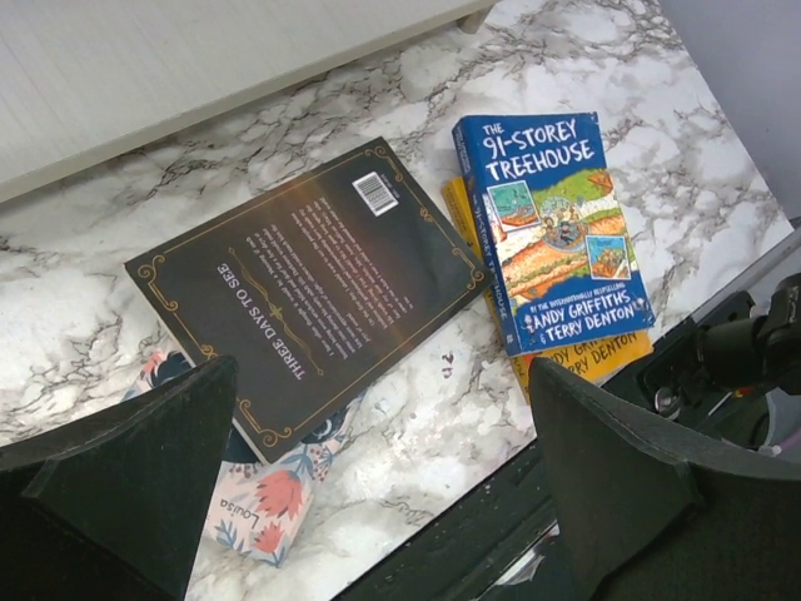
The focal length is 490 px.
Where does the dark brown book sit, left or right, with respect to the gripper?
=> Left
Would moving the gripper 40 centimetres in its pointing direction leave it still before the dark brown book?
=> No
